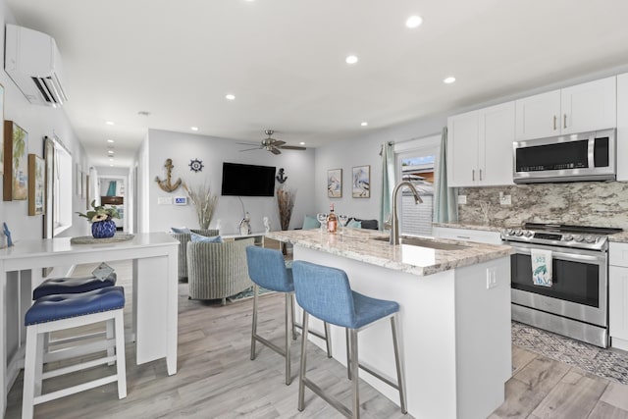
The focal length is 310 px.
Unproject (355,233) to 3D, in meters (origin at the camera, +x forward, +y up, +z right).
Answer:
(2.66, -0.20, 0.36)

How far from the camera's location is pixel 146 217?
581cm

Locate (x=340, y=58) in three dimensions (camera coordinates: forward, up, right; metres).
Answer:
(2.74, 1.33, 0.23)

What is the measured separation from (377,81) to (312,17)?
4.39 feet

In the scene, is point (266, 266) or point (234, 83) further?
point (234, 83)

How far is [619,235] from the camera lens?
102 inches

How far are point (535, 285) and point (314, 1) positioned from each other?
3.13 metres

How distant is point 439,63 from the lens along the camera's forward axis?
2.82 meters

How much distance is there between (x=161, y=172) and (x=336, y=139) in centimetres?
341

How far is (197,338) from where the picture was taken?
280cm

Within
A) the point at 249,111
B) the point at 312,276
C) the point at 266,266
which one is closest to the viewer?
the point at 312,276

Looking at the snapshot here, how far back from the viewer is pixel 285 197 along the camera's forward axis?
6980 millimetres

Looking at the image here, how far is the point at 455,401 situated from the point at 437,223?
107 inches

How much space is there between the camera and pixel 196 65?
288cm

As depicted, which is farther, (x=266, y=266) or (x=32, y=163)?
(x=32, y=163)

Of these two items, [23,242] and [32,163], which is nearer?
[23,242]

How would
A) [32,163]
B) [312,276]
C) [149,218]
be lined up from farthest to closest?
1. [149,218]
2. [32,163]
3. [312,276]

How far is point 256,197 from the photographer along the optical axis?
6.70 m

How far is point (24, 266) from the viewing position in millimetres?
1739

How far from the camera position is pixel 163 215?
5695 mm

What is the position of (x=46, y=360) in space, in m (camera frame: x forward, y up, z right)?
(2.02, -0.98, -1.74)

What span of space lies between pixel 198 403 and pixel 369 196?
4.55 m

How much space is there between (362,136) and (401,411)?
4.97m
